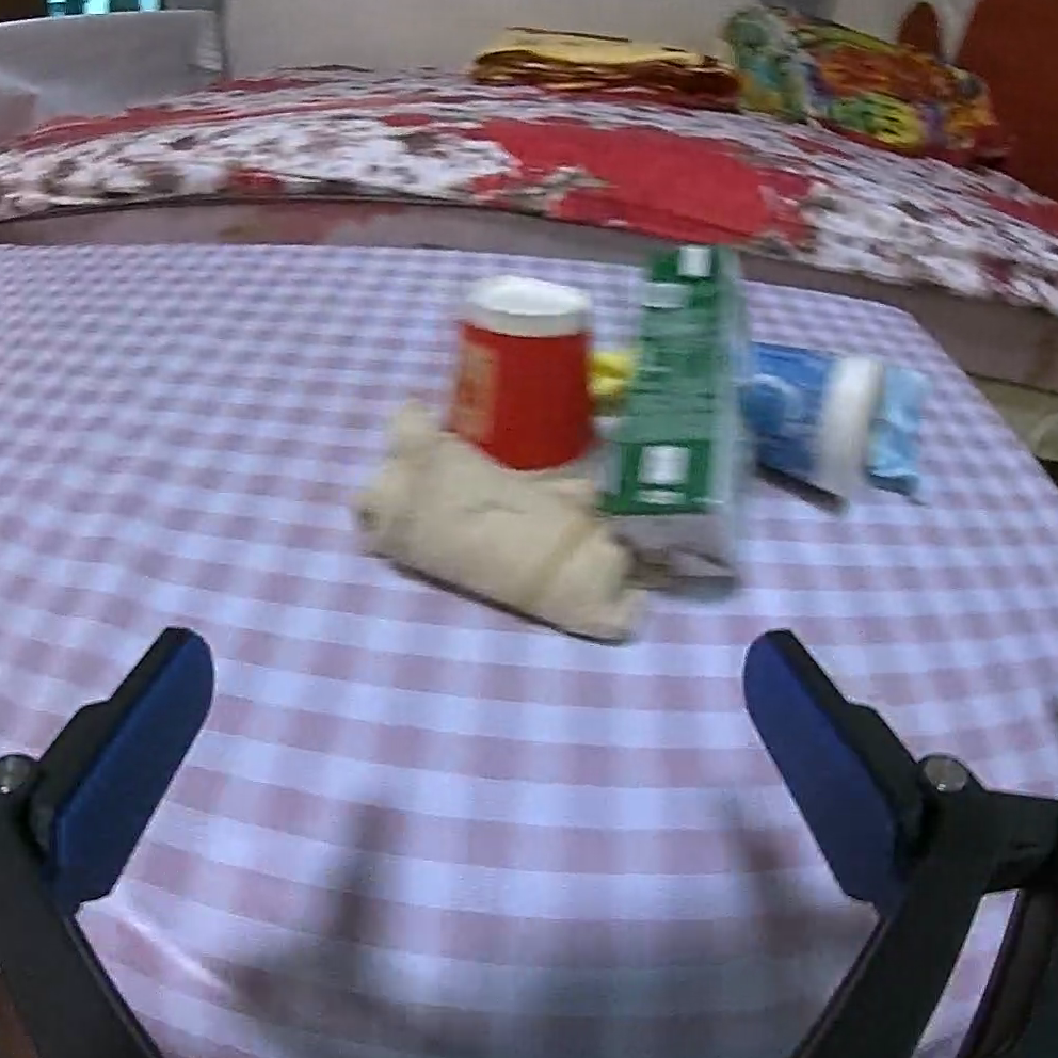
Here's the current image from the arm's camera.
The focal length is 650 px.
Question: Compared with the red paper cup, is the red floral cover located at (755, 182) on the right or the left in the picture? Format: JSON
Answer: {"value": "right"}

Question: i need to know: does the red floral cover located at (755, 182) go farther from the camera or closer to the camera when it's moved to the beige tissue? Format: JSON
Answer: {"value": "closer"}

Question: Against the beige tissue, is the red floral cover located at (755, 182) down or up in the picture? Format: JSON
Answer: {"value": "up"}

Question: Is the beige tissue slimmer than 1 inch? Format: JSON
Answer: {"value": false}

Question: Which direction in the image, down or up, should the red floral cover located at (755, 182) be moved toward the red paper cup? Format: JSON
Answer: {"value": "down"}

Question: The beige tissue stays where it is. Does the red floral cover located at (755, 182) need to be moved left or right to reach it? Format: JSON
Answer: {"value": "left"}

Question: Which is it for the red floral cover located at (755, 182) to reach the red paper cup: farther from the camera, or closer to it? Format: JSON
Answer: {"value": "closer"}

